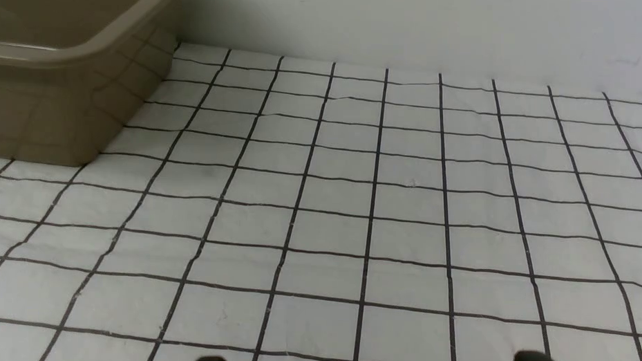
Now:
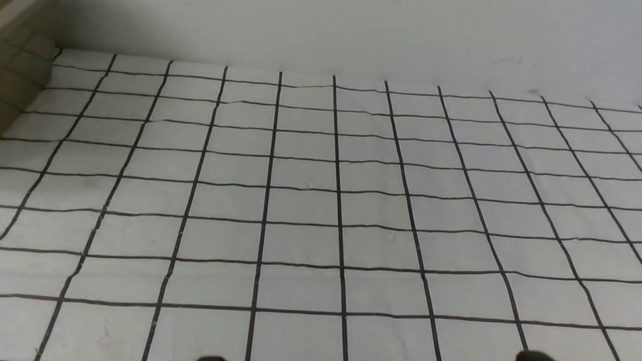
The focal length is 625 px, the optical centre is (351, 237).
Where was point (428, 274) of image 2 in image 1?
[538, 279]
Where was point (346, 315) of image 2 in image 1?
[454, 314]
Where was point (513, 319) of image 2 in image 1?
[630, 331]
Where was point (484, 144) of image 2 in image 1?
[598, 147]
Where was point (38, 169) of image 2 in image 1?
[160, 156]
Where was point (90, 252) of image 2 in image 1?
[209, 238]
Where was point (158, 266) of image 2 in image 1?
[271, 255]
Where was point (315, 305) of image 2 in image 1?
[422, 303]
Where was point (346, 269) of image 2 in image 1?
[453, 269]
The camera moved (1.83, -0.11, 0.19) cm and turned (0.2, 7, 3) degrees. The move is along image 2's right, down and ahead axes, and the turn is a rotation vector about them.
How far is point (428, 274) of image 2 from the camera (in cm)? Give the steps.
Match in image 1: (538, 279)
Lens distortion: small
Without the rotation = (538, 279) rotated by (-0.2, -7, -3) degrees = (459, 272)
Parallax in x = 459 - 428 = 31 px
Pixels from centre = 459 - 351 = 108 px
Depth = (focal length × move right - pixels from centre × move ahead) / parallax = (625 × 1.83 - 108 × 0.19) / 31 = (1143.75 - 20.52) / 31 = 1123.23 / 31 = 36.2 cm
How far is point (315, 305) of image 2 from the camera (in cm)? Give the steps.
Match in image 1: (422, 303)
Lens distortion: small
Without the rotation = (422, 303) rotated by (-0.2, -7, -3) degrees = (349, 303)
Parallax in x = 349 - 315 = 34 px
Pixels from centre = 349 - 351 = -2 px
Depth = (focal length × move right - pixels from centre × move ahead) / parallax = (625 × 1.83 - (-2) × 0.19) / 34 = (1143.75 - (-0.38)) / 34 = 1144.13 / 34 = 33.7 cm
